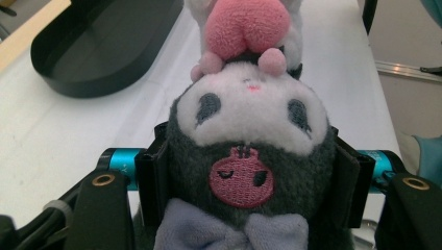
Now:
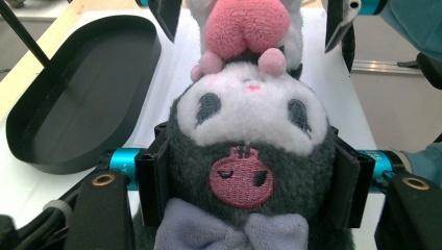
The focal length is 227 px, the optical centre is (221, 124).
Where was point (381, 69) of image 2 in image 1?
[402, 72]
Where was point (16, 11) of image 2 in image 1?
out of view
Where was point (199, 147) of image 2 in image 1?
moved
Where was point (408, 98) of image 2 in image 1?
[426, 104]
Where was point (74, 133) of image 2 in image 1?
[92, 66]
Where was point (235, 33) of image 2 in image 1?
moved
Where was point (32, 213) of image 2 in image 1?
[47, 127]
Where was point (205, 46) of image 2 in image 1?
moved
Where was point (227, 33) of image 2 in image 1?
moved
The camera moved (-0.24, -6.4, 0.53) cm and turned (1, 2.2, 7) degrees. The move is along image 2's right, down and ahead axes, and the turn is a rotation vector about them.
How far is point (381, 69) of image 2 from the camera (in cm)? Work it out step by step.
Same point in image 1: (402, 72)
Lens distortion: small
Without the rotation = (402, 72) rotated by (-1, -2.2, -7) degrees = (380, 57)
Shift in y = 57 - 69 = -12 px
Pixels from centre = 57 - 124 = -67 px
Depth = (focal length * move down - pixels from centre * move ahead) / shift = (227 * (-6.4) - (-67) * 0.53) / (-12) = (-1452.8 - (-35.51)) / (-12) = -1417.29 / (-12) = 118.1 cm
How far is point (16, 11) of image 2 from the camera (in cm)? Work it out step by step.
Same point in image 1: out of view, so can't triangulate
Depth by eye: about 175.2 cm
